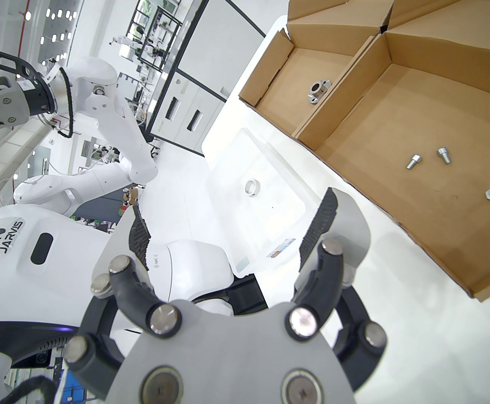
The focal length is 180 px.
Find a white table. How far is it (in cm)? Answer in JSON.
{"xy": [382, 268], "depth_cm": 24.7}
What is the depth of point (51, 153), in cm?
516.1
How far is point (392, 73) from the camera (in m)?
0.29
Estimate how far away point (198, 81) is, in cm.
91.1
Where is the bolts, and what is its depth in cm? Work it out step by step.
Pixel: (413, 162)
Edge pixels: (406, 168), (419, 155)
Size in the image = sqrt((419 - 406)^2 + (168 - 155)^2) = 18 px
True size ≈ 2.4 cm
Depth = focal length * true size / size in the image = 180 * 2.4 / 18 = 24.0 cm
